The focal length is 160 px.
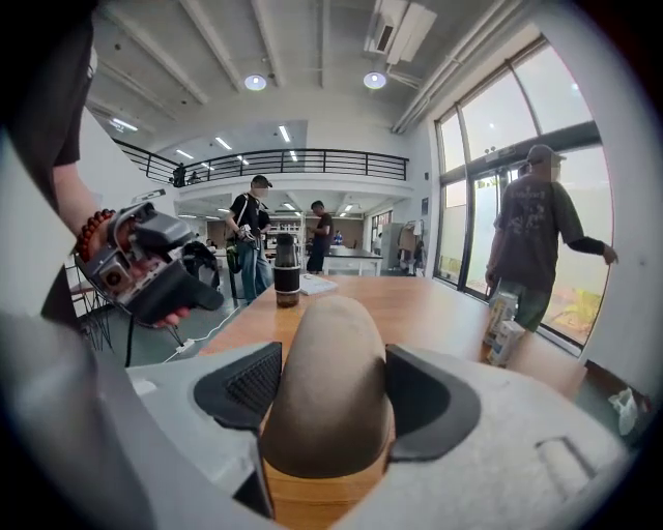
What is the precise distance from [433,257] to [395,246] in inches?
53.71

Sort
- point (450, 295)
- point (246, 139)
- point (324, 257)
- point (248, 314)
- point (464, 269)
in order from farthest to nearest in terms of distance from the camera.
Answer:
point (246, 139)
point (464, 269)
point (324, 257)
point (450, 295)
point (248, 314)

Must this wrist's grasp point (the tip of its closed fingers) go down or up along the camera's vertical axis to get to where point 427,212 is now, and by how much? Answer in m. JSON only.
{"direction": "up", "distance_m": 1.301}

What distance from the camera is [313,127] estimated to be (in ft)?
11.952

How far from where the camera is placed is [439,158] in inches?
112.64

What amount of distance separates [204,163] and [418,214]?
648.1 centimetres

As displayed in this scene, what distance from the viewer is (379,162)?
12.699 feet

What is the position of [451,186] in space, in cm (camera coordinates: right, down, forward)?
(259.6, -173.8, 276.5)

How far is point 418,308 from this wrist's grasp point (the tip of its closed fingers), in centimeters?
50.7

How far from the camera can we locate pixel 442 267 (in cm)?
323.3

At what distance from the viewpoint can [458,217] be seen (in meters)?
2.672

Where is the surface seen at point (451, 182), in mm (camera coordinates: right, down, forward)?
(2543, -1793, 2684)

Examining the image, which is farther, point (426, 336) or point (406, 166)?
point (406, 166)

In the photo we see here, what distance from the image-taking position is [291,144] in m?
5.540

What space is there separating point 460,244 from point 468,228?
1.435 feet

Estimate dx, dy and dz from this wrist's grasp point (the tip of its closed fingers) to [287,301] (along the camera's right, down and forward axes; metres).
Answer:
(-0.140, 0.063, 0.374)

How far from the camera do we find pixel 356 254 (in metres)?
2.167

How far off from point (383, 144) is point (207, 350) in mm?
5439

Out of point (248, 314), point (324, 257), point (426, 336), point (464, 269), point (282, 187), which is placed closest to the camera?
point (426, 336)

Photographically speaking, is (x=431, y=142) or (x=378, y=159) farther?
(x=378, y=159)

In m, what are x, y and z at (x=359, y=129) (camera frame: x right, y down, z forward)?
(0.770, -3.959, 3.693)

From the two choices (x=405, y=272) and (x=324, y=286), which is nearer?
(x=324, y=286)

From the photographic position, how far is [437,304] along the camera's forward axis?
1.742 feet

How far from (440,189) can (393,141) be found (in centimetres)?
222.0

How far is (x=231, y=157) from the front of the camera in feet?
12.158

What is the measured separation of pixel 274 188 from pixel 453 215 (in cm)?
431.3

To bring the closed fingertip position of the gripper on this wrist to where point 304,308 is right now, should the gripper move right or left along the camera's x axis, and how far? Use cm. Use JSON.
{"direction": "left", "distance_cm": 8.8}
